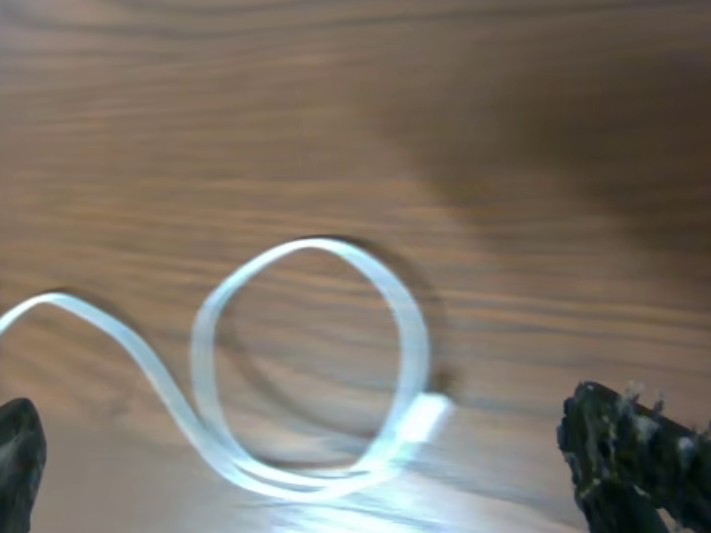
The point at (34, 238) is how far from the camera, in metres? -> approx. 0.277 metres
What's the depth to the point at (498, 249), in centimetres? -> approx. 19.5 centimetres
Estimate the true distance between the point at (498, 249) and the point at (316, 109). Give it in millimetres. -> approx. 96 millimetres
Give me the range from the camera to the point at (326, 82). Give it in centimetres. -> approx. 22.3 centimetres
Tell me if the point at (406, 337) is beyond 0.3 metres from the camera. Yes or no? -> no
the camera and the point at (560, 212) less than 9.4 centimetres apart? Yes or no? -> no
